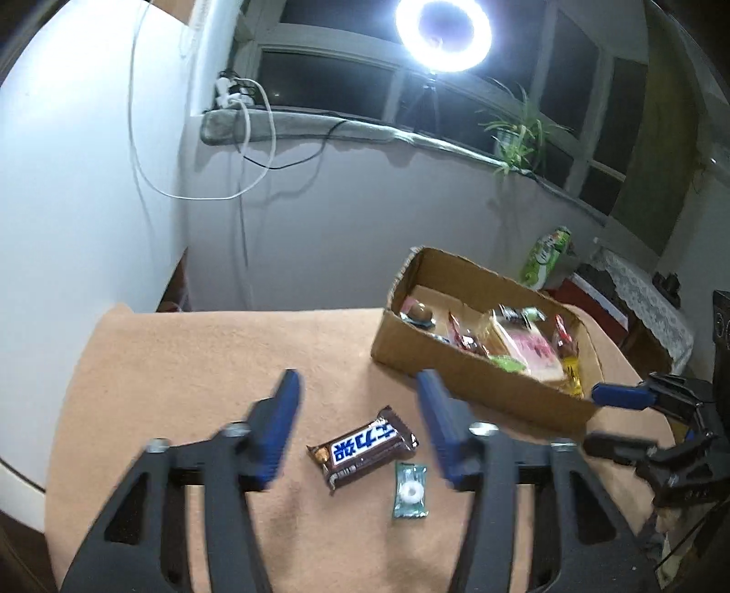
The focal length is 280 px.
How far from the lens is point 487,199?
71.7 cm

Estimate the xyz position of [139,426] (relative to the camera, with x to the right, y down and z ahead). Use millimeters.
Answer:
(-173, 97, 153)

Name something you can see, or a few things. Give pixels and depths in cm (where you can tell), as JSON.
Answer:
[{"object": "ring light", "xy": [443, 34]}, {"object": "bread bag", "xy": [531, 346], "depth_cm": 26.4}, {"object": "brown chocolate bar", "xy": [362, 450], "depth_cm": 17.4}, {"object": "cardboard box", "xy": [461, 372], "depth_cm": 22.5}, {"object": "lace-covered stand", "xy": [639, 292]}, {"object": "table", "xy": [182, 364], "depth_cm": 21.1}]

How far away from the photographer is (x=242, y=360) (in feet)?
0.77

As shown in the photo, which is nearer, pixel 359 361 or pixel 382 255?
pixel 359 361

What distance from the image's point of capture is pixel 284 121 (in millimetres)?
480

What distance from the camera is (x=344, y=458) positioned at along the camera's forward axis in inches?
6.55

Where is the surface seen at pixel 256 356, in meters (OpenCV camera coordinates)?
(-0.095, 0.049, 0.240)

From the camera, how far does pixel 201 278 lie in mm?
658

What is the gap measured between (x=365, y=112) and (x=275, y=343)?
4.346 feet

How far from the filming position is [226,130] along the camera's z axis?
0.45 m

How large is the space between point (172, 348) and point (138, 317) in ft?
0.23

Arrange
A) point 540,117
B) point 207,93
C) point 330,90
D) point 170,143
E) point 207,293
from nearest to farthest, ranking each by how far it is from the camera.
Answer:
point 170,143
point 207,93
point 207,293
point 330,90
point 540,117

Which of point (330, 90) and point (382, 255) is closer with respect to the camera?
point (382, 255)

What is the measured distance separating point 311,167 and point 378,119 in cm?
89.1

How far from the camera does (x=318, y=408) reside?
214 mm

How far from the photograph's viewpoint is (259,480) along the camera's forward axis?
6.3 cm

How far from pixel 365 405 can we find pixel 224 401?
4.62 inches
